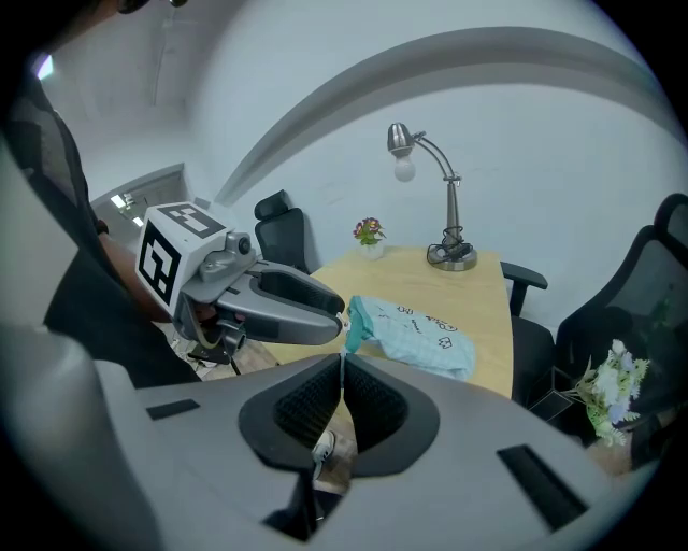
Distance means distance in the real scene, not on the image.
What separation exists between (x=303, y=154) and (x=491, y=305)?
1135mm

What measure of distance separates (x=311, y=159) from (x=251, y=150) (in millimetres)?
462

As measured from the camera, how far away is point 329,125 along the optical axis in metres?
0.673

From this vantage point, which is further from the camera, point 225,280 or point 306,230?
point 306,230

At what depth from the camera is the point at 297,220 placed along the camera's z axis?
1070 mm

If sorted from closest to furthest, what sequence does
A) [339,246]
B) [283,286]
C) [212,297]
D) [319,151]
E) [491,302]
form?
[212,297]
[283,286]
[491,302]
[319,151]
[339,246]

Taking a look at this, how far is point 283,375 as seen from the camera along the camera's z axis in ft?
0.242

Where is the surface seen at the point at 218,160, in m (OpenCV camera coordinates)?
(-1.194, -1.085, 1.129)

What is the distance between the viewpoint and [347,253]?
0.743 metres

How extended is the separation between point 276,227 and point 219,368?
141.1 centimetres

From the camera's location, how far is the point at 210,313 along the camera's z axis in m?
0.117

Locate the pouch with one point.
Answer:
(418,333)

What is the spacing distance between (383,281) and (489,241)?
0.560 metres

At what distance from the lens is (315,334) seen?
125 mm

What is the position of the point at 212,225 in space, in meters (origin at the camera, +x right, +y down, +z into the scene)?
(-0.135, -0.050, 0.137)

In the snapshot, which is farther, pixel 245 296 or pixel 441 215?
pixel 441 215

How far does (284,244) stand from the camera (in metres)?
1.166

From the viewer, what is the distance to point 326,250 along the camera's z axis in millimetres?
1165
